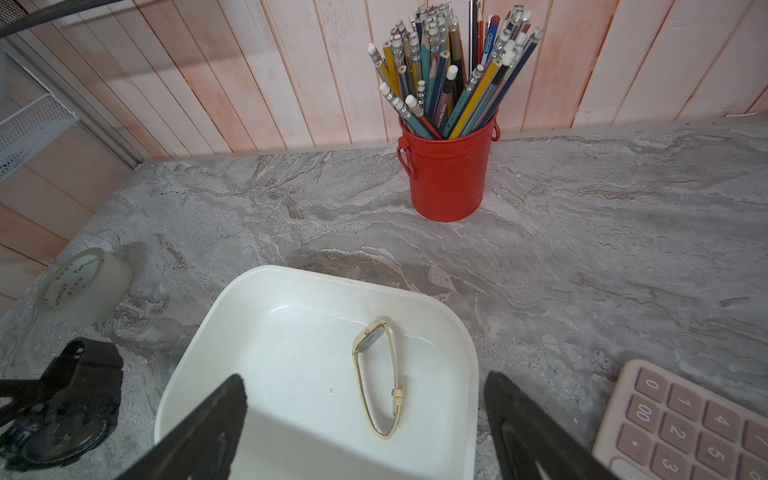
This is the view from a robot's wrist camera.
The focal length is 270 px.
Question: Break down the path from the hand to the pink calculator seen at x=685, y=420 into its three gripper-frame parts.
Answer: right by 8.6 inches, down by 3.9 inches and forward by 2.1 inches

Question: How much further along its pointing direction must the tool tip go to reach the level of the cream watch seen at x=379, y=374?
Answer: approximately 4.4 inches

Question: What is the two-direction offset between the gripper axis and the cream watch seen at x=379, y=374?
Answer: right by 0.4 inches and down by 5.4 inches

